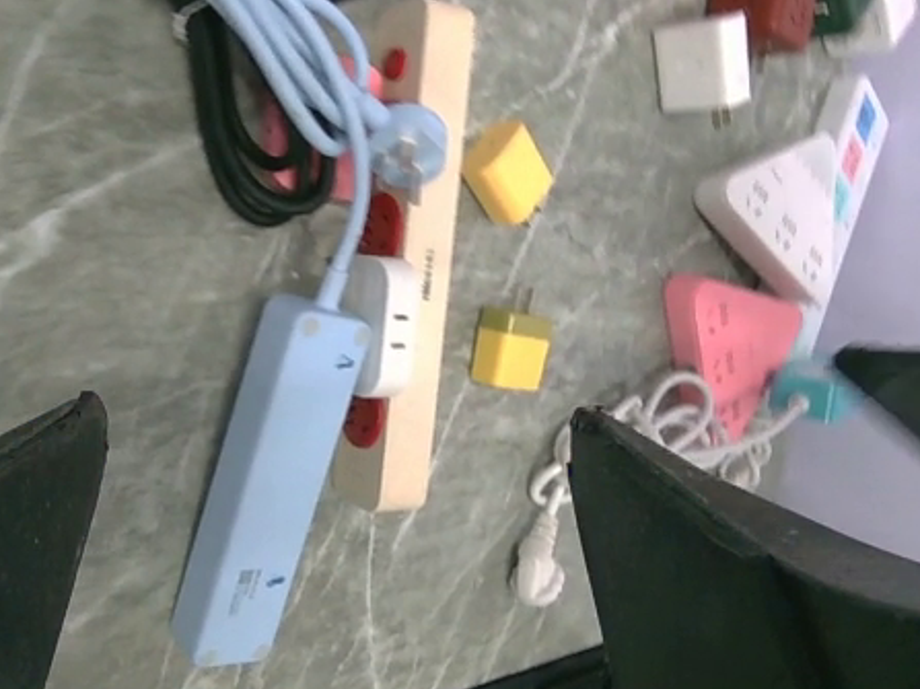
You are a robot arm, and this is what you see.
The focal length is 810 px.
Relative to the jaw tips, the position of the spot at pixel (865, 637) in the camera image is lower.
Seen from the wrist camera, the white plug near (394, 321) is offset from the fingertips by 1.6 centimetres right.
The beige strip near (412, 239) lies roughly 24.0 centimetres from the fingertips.
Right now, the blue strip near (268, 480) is 21.3 centimetres from the gripper tips.
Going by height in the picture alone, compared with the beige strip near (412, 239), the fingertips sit lower.
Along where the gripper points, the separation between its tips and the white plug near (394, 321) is 14.8 centimetres.
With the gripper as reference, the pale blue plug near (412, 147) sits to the right.
